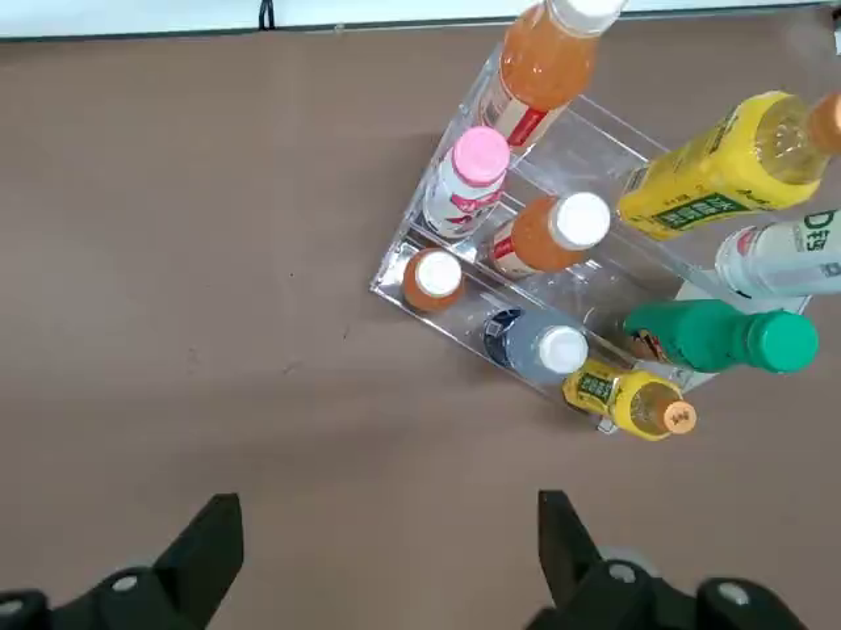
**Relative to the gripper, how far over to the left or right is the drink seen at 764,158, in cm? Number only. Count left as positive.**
-20.5

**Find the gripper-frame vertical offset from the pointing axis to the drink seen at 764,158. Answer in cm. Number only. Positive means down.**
-13.0

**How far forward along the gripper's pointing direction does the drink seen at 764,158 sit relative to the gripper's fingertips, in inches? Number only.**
6.0

